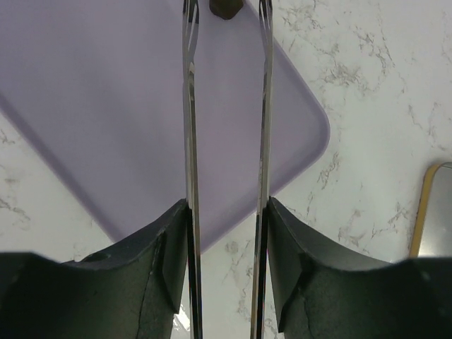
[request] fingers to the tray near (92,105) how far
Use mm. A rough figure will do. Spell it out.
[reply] one hundred sixty-four millimetres
